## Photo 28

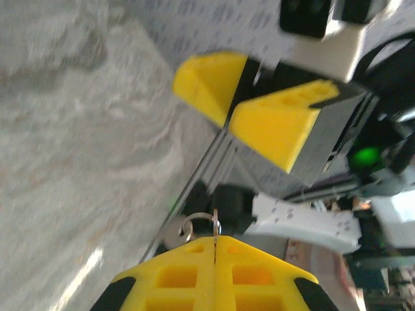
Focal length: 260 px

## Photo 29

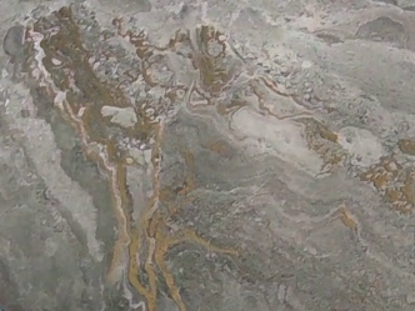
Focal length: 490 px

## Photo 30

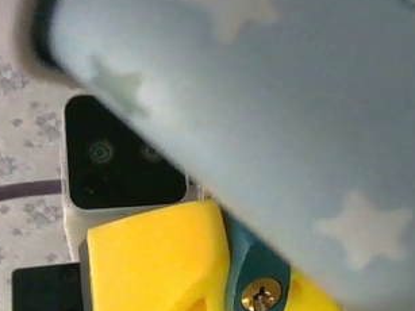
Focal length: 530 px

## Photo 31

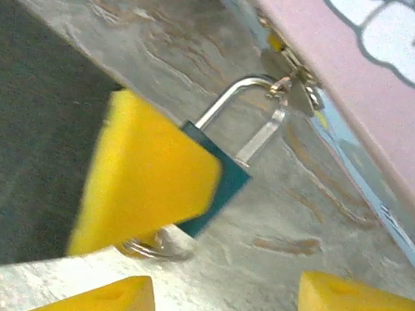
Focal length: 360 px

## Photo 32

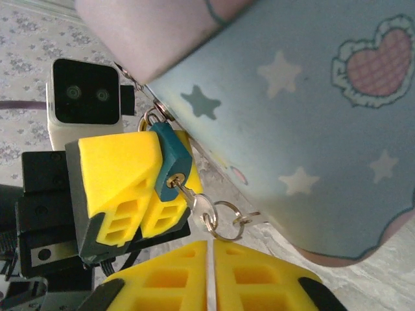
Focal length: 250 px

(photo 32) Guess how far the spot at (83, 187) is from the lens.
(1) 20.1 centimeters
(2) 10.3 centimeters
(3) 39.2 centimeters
(2)
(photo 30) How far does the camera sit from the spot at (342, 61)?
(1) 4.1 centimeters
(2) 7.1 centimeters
(1)
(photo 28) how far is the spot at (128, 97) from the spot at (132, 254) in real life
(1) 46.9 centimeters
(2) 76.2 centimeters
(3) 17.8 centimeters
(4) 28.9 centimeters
(4)
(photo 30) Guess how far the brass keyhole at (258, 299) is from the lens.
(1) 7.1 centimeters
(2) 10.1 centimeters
(2)
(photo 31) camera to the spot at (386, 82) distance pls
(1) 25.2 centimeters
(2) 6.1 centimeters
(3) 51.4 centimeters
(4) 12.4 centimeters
(2)
